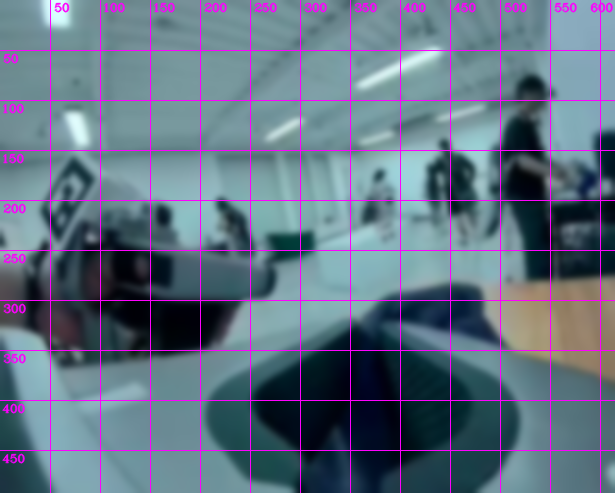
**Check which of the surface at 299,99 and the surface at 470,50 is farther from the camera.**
the surface at 299,99

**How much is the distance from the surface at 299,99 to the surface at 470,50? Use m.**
about 2.79 m

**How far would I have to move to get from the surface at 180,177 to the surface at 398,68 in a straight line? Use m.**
about 4.23 m

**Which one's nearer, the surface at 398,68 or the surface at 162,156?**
the surface at 398,68

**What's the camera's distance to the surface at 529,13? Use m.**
about 1.01 m

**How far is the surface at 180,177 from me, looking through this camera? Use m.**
about 4.49 m

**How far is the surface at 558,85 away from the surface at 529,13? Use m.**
about 0.93 m

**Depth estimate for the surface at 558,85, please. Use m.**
about 1.36 m

